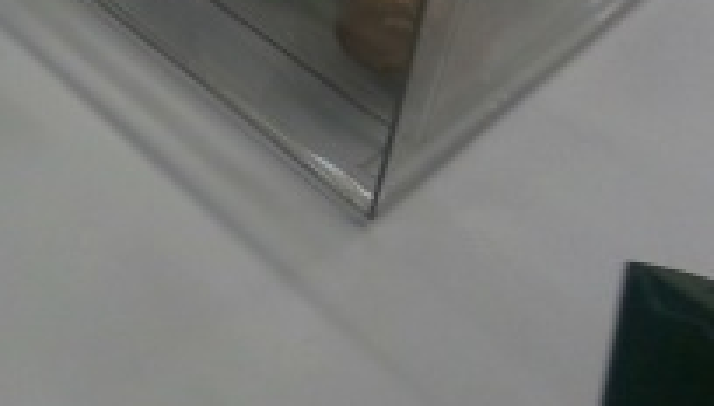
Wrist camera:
Okay, pixel (215, 187) versus the box at (428, 29): which one's closer to the camera? Answer: The box at (428, 29) is in front.
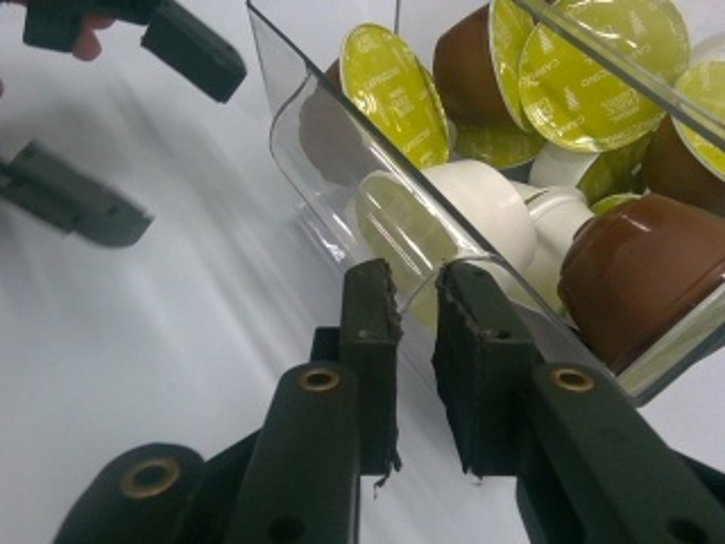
Okay, pixel (94, 459) versus pixel (14, 221): which one's closer to the camera? Answer: Pixel (94, 459) is in front.
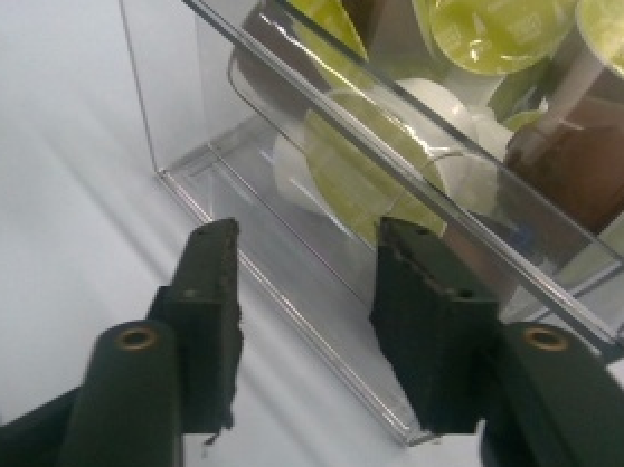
Okay, pixel (218, 161) versus pixel (92, 253): which one's closer to the camera? Answer: Pixel (92, 253) is in front.
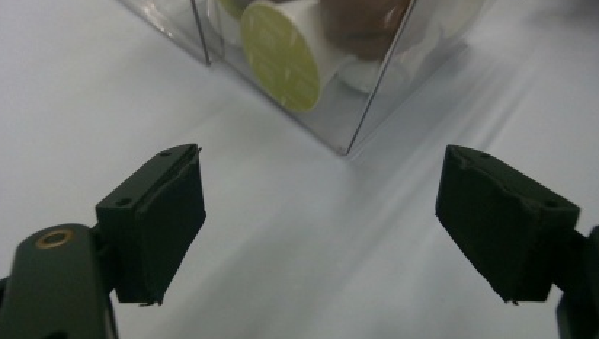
Okay, pixel (569, 214) versus the green lid at (287, 51): which one's closer to the camera? Answer: Pixel (569, 214) is in front.
